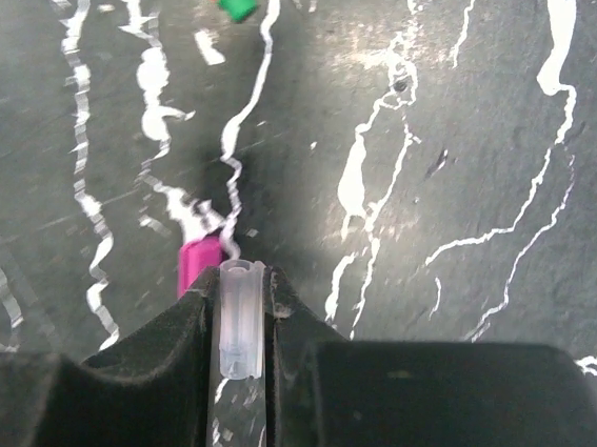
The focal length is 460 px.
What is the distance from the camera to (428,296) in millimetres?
176

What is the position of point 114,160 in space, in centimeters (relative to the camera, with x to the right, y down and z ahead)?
(-6.3, -2.2, 15.2)

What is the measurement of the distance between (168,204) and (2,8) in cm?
7.9

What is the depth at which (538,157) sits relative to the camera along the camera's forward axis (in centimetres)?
16.0

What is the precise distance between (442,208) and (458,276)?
2.8cm

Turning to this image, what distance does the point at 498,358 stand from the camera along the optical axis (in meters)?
0.035

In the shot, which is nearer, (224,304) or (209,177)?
(224,304)

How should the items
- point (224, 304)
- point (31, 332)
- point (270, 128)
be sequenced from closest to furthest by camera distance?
point (224, 304)
point (270, 128)
point (31, 332)

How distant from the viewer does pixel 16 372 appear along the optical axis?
0.032 meters

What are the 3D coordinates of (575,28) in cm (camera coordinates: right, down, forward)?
(8.5, -6.0, 14.6)

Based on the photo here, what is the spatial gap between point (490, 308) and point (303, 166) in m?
0.091

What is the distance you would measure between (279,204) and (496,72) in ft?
0.269

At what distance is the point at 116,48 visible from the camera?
14.0 centimetres

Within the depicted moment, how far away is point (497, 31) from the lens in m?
0.145

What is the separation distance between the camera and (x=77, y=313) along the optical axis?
171mm

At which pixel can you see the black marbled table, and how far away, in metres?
[472,123], 0.154 metres

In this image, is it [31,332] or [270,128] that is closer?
[270,128]

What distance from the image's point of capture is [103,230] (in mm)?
160

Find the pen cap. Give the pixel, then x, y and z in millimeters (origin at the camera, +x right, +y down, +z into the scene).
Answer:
(240, 323), at (-17, 29, 133)
